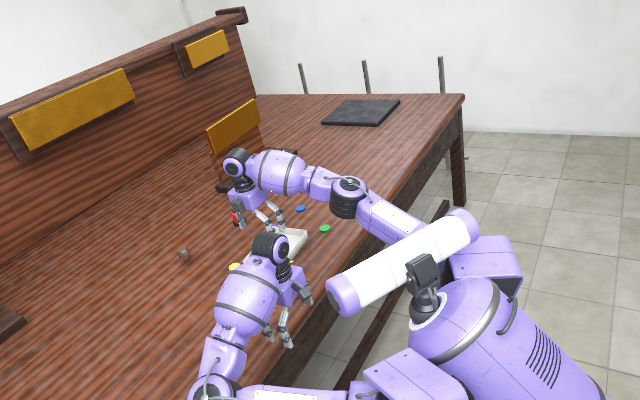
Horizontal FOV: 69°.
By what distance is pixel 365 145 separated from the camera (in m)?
2.347

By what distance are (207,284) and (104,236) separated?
0.750 meters

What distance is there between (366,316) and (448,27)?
2333 mm

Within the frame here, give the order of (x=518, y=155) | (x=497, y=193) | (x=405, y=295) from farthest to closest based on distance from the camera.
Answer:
(x=518, y=155), (x=497, y=193), (x=405, y=295)

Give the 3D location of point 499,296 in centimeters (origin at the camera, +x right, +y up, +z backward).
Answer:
(32.8, -17.6, -84.4)

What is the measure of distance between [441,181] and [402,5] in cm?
142.2

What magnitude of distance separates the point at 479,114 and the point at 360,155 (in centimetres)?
190.6

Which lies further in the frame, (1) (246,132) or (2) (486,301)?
(1) (246,132)

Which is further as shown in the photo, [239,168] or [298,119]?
[298,119]

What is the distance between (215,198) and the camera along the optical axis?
220.0cm

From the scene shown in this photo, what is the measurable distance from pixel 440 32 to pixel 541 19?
2.323ft

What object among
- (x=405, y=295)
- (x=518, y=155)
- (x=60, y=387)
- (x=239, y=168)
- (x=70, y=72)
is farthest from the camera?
(x=70, y=72)

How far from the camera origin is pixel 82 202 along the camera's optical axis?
235.8cm

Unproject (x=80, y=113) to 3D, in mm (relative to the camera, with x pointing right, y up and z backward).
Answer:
(-1091, 394, -2103)

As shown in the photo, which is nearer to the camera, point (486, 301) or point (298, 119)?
point (486, 301)

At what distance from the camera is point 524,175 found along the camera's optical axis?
10.327 feet

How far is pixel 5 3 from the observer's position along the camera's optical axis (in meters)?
3.362

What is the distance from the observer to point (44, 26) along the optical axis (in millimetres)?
3604

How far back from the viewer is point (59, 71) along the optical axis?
3.738m

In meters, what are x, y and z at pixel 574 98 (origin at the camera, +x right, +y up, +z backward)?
(1.833, 0.731, -3.327)

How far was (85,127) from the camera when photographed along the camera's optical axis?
2.203 meters

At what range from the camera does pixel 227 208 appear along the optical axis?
6.870ft

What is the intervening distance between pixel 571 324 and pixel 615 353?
0.202m
